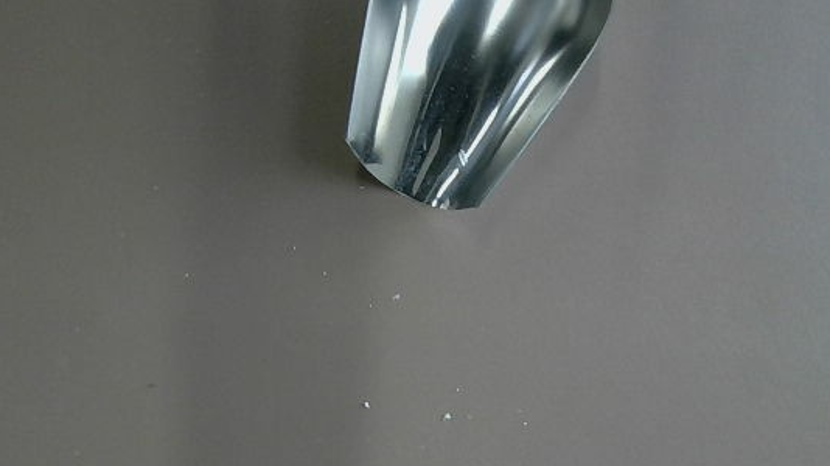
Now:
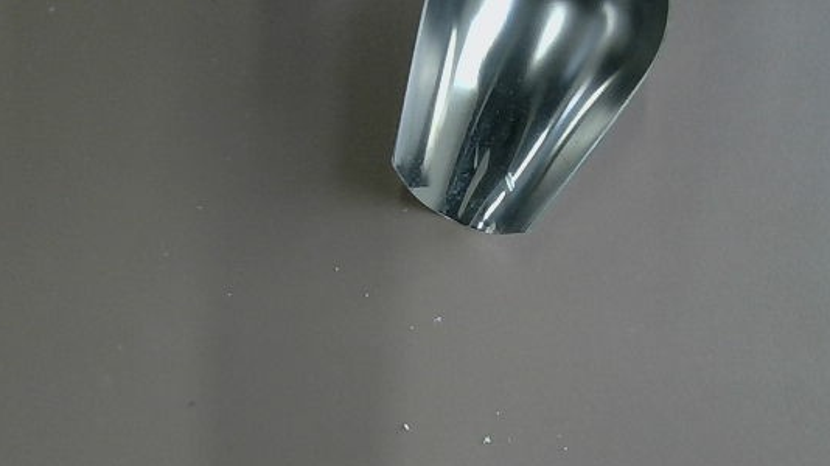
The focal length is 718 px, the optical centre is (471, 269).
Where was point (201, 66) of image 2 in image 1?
[153, 45]
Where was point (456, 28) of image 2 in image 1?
[406, 4]
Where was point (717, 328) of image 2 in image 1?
[672, 301]
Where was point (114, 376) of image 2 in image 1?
[72, 360]
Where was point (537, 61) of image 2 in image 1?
[488, 37]
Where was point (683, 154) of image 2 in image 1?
[636, 129]
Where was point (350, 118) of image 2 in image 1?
[305, 97]
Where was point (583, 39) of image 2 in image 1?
[533, 14]
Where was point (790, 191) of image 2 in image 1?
[742, 165]
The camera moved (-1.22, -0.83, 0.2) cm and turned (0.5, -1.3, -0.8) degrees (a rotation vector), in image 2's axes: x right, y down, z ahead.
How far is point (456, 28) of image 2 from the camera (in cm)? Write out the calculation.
Same point in image 1: (406, 4)
Lens distortion: small
Without the rotation = (406, 4) rotated by (-0.5, 1.3, 0.8) degrees = (426, 11)
Shift in x = 426 - 456 = -30 px
Pixels from centre = 426 - 471 = -45 px
Depth = (focal length × move right - pixels from centre × move ahead) / shift = (718 × (-1.22) - (-45) × 0.2) / (-30) = (-875.96 - (-9)) / (-30) = -866.96 / (-30) = 28.9 cm
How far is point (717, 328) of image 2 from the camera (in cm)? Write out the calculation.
Same point in image 1: (672, 301)
Lens distortion: small
Without the rotation = (672, 301) rotated by (-0.5, 1.3, 0.8) degrees = (689, 310)
Shift in x = 689 - 717 = -28 px
Pixels from centre = 689 - 471 = 218 px
Depth = (focal length × move right - pixels from centre × move ahead) / shift = (718 × (-1.22) - 218 × 0.2) / (-28) = (-875.96 - 43.6) / (-28) = -919.56 / (-28) = 32.8 cm
